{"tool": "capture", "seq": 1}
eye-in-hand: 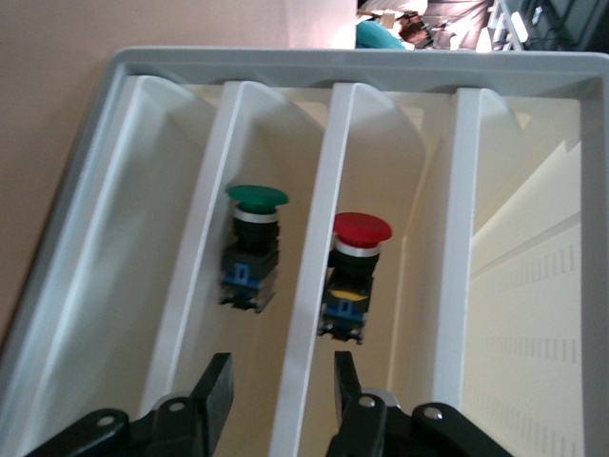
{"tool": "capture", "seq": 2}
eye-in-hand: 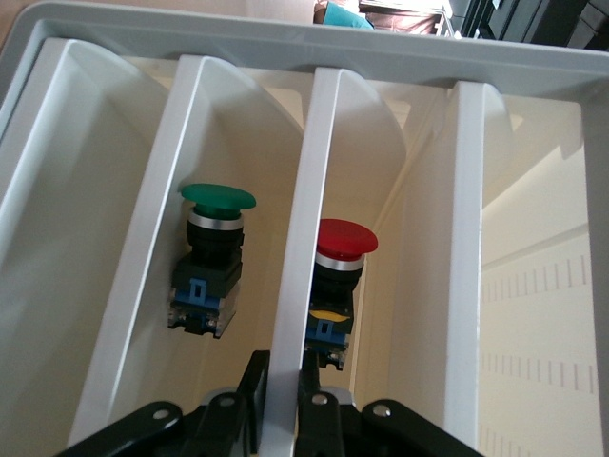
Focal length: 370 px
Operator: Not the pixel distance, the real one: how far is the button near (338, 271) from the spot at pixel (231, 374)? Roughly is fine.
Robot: 17 centimetres.
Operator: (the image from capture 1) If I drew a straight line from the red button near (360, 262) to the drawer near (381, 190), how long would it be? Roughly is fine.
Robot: 11 centimetres.
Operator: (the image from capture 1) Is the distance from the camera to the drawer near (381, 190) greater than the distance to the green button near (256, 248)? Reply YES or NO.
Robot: YES.
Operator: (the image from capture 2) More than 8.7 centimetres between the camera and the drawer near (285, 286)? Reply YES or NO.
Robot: YES.
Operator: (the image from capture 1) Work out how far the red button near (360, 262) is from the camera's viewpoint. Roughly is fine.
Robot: 22 centimetres.
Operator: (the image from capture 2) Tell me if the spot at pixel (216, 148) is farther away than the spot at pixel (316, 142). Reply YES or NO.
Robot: YES.
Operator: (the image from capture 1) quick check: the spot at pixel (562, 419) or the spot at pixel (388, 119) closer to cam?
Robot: The spot at pixel (562, 419).
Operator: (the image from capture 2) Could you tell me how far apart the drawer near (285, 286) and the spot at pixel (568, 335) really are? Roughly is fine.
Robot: 15 centimetres.
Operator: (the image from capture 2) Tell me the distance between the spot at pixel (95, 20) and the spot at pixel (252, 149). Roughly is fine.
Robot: 10 centimetres.
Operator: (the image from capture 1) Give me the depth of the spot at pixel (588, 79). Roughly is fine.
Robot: 18 centimetres.
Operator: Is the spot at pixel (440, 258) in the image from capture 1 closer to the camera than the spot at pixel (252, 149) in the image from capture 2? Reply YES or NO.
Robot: YES.
